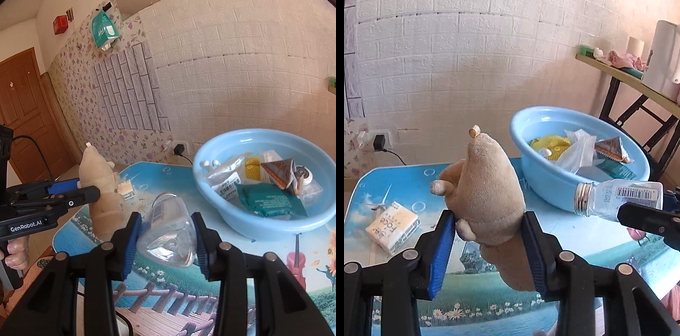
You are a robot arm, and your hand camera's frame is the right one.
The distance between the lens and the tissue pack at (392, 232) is 0.212m.
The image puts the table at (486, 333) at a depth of 0.159m.
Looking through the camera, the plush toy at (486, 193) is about 0.105m away.
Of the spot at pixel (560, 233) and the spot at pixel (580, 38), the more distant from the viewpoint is the spot at pixel (580, 38).
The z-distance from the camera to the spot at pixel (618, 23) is 0.674m.
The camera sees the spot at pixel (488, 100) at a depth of 0.793m.
